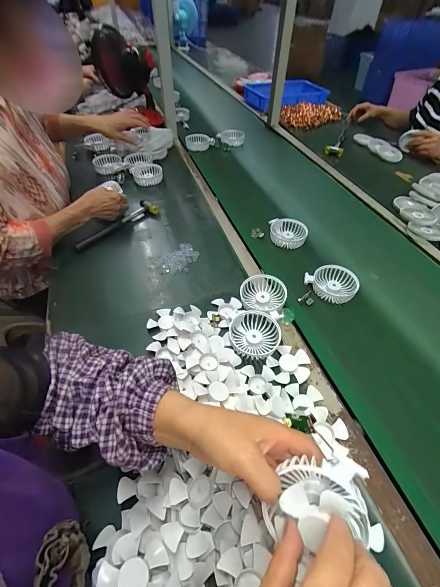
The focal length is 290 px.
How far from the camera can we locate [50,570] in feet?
0.746

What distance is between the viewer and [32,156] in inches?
26.81

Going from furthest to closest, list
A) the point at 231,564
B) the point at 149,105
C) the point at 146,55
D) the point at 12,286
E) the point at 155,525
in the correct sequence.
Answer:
the point at 149,105 → the point at 146,55 → the point at 12,286 → the point at 155,525 → the point at 231,564

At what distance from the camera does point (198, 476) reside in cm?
34.5

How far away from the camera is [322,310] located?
0.596 m

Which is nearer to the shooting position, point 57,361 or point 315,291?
point 57,361

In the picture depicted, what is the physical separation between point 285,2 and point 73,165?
0.939m

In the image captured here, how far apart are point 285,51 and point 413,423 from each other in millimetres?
1305

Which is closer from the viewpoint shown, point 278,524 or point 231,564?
point 278,524

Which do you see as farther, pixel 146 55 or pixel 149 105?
pixel 149 105

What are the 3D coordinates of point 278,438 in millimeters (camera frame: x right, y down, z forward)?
(54, 133, 268)

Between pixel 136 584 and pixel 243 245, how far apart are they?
63.0 centimetres

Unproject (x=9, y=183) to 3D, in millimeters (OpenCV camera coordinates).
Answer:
(-448, -234, 624)

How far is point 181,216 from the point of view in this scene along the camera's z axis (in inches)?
31.60

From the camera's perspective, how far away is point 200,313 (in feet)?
1.864

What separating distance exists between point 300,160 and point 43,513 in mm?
1210

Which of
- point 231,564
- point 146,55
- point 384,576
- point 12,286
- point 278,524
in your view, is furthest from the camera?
point 146,55

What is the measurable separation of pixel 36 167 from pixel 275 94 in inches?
40.46

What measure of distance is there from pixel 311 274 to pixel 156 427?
0.464 meters

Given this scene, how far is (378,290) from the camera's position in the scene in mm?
591

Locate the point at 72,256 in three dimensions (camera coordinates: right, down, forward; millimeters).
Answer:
(-346, -87, 685)

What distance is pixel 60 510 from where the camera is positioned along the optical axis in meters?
0.267

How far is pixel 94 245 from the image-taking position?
0.705 m
